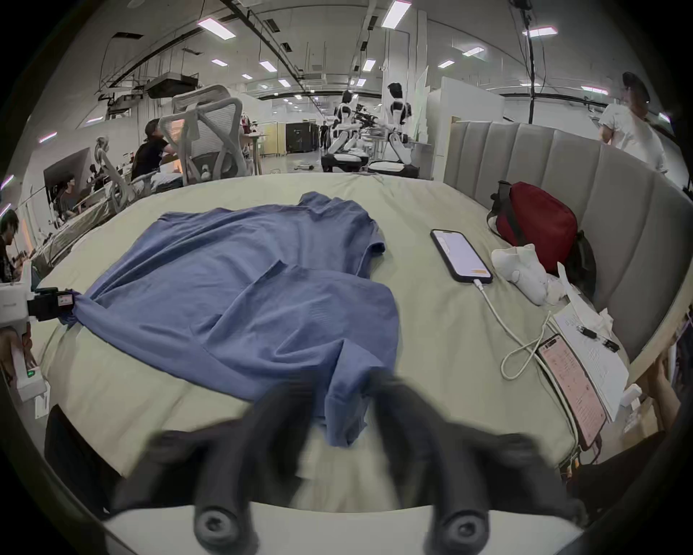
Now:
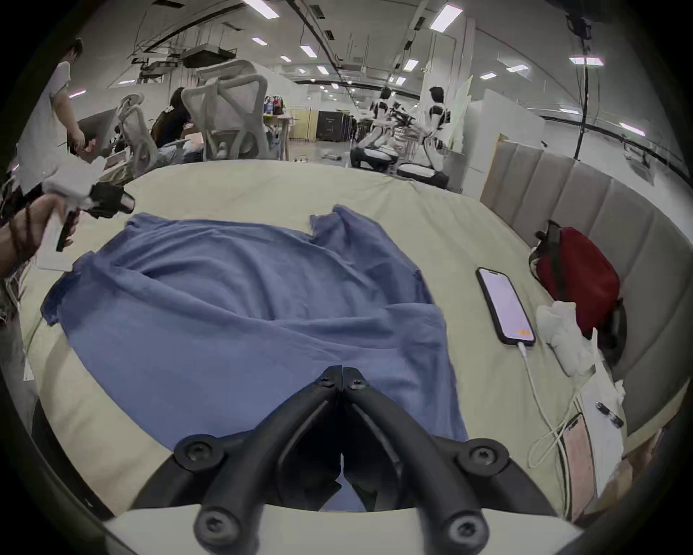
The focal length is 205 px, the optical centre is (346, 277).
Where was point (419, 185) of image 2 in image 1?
[385, 177]
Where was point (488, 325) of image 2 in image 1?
[442, 270]
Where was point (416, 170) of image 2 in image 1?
[386, 167]
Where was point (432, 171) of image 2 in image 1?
[401, 165]
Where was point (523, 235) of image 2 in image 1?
[482, 202]
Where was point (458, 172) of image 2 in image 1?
[427, 163]
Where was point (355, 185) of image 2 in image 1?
[325, 184]
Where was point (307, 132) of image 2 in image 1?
[277, 147]
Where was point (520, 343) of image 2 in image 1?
[475, 279]
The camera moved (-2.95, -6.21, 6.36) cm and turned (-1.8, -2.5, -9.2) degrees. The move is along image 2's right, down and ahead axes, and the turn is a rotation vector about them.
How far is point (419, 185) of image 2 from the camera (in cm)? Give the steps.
In image 1: (385, 177)
Lens distortion: too large to triangulate
Depth ≈ 79.5 cm
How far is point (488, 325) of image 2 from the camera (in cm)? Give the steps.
In image 1: (442, 270)
Lens distortion: too large to triangulate
Depth ≈ 23.5 cm
